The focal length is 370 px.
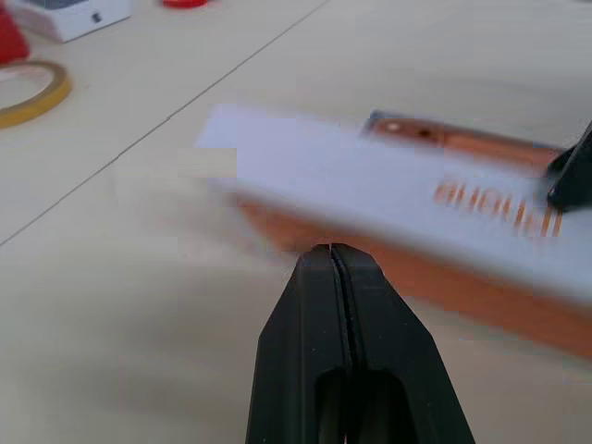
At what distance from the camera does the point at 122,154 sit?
263 mm

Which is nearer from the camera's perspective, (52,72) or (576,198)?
(576,198)

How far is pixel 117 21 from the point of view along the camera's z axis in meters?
0.441

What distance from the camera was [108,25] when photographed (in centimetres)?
43.3

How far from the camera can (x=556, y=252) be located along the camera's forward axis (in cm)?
10.6

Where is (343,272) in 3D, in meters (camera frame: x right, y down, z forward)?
(0.010, 0.010, 0.076)

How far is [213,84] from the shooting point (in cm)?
32.2

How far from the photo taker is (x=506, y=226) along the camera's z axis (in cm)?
10.8

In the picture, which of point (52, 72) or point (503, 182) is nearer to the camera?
point (503, 182)

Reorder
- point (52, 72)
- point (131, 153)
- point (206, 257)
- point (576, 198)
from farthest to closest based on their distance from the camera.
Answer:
1. point (52, 72)
2. point (131, 153)
3. point (206, 257)
4. point (576, 198)

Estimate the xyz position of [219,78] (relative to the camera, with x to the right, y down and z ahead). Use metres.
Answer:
(-0.069, -0.131, 0.328)

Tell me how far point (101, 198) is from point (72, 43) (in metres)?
0.284

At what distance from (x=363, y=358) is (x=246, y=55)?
0.358 meters

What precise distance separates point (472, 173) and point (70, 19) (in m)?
0.466

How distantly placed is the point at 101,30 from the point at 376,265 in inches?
19.34

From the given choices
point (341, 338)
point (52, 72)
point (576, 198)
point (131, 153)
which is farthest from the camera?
point (52, 72)

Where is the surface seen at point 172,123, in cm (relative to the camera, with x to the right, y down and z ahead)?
(-9.7, -7.8, 28.4)

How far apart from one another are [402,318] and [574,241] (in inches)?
2.84

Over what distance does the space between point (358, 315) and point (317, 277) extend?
0.041 ft

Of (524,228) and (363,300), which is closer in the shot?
(363,300)

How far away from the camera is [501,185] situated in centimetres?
11.8

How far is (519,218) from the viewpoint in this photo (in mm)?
108

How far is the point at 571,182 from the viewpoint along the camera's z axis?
3.92 inches
